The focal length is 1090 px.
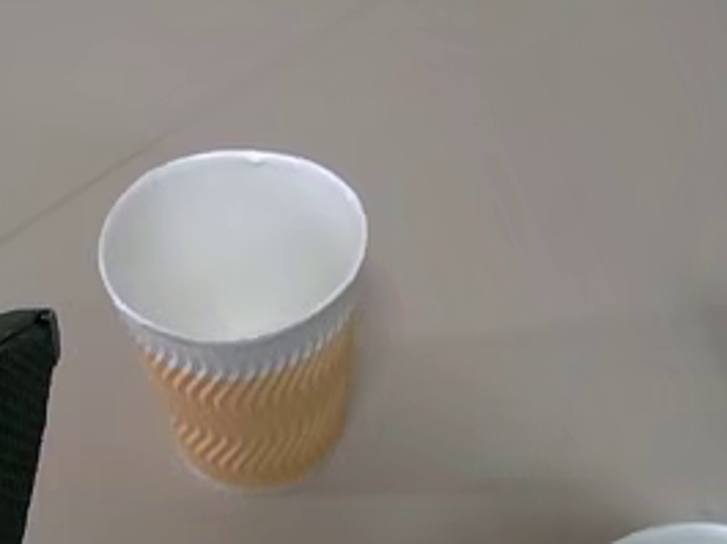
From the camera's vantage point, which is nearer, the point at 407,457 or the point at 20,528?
the point at 20,528

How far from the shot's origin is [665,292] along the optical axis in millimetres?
384

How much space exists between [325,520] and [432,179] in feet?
0.50

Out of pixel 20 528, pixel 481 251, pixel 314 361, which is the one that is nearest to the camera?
pixel 20 528

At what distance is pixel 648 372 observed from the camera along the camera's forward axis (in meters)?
0.36

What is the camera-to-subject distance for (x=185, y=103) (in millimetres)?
466

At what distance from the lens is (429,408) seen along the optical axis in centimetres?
35.6

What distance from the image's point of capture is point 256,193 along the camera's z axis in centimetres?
30.6

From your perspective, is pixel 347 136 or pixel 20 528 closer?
pixel 20 528

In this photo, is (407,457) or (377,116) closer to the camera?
(407,457)

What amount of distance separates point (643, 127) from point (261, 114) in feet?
0.51

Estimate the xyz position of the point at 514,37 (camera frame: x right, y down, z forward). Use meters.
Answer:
(0.066, -0.104, 0.486)

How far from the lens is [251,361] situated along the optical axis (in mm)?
265

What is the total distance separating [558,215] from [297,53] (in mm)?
149

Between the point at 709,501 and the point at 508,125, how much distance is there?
179 mm

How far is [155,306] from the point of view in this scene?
303 mm

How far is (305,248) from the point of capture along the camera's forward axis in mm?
306

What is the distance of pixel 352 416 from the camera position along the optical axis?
355 millimetres

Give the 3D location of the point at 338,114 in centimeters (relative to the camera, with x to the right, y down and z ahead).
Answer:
(-1.1, -6.6, 45.6)

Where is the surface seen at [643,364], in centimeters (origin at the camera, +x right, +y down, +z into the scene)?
(9.2, 3.0, 36.5)

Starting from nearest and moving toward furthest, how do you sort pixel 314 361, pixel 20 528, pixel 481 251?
pixel 20 528
pixel 314 361
pixel 481 251

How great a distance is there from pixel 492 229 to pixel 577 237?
3.1 centimetres

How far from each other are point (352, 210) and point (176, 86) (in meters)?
0.21
